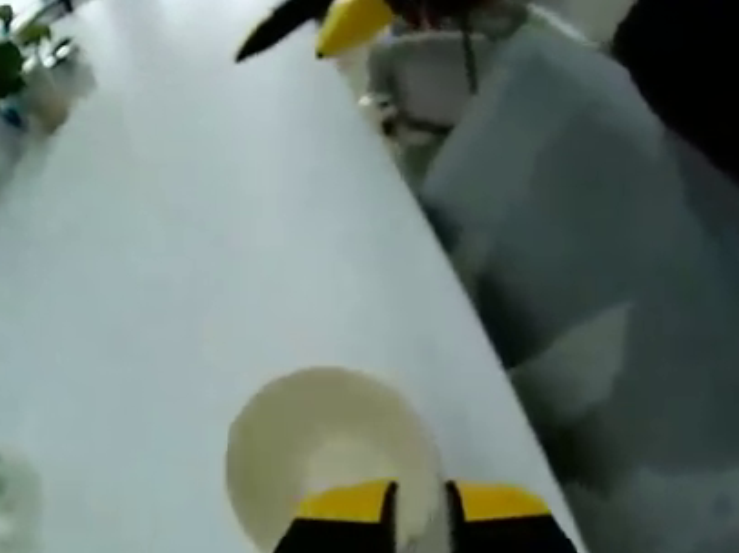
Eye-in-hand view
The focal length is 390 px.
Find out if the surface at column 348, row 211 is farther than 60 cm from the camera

no

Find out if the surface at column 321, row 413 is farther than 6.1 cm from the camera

yes

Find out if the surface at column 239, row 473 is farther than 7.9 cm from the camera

yes

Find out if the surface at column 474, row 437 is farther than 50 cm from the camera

no

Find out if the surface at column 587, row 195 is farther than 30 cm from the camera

no

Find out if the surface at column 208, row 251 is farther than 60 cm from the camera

no

